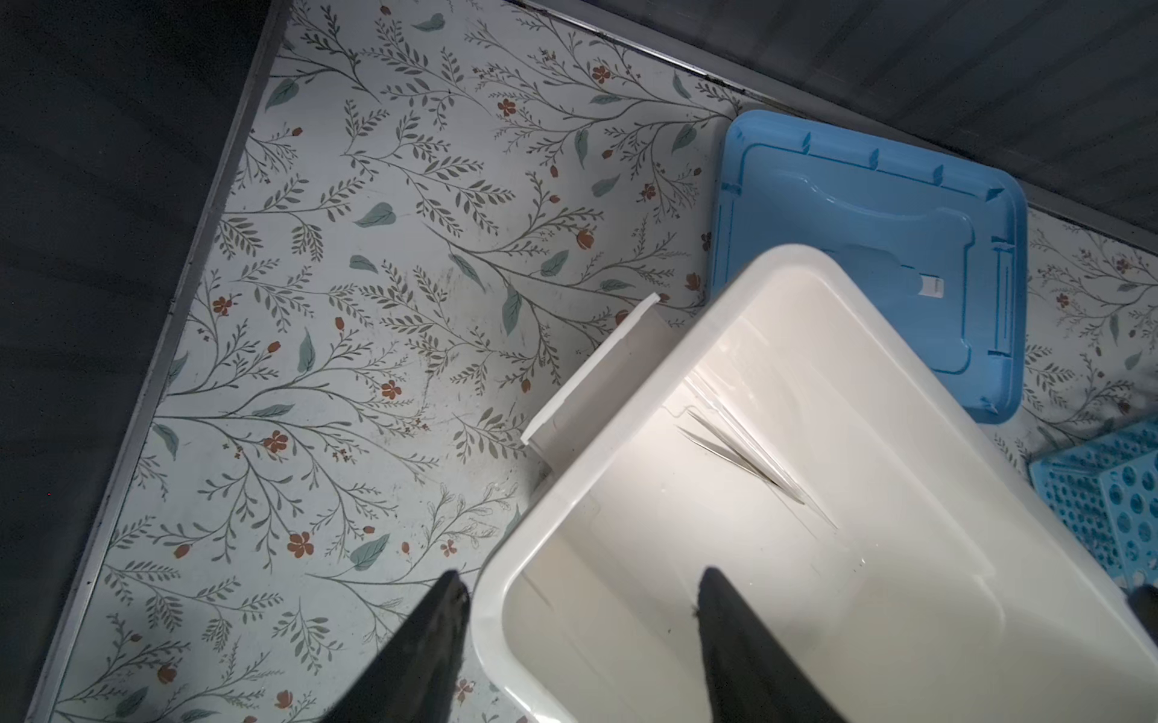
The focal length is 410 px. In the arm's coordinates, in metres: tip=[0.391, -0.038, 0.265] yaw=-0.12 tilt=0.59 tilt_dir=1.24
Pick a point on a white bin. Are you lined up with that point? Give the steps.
White bin: pixel (923, 585)
Spot straight below the gripper: (548, 511)
Gap right in the image: about 0.313 m
Gap up in the image: about -0.092 m
Image right, in the arm's axes = (cos(yaw), sin(yaw)) = (cos(-0.12), sin(-0.12)) = (0.993, -0.120)
Image up, in the arm's axes = (-sin(yaw), cos(yaw)) = (0.120, 0.993)
Move = gap right * image right + gap up * image up = 0.313 * (0.993, -0.120) + (-0.092) * (0.120, 0.993) = (0.300, -0.129) m
Target = tip + move = (0.391, -0.038) + (0.300, -0.129) = (0.691, -0.167) m
Length of the move = sqrt(0.300^2 + (-0.129)^2) = 0.327 m
Lined up (within 0.02 m)? 0.327 >= 0.02, so no
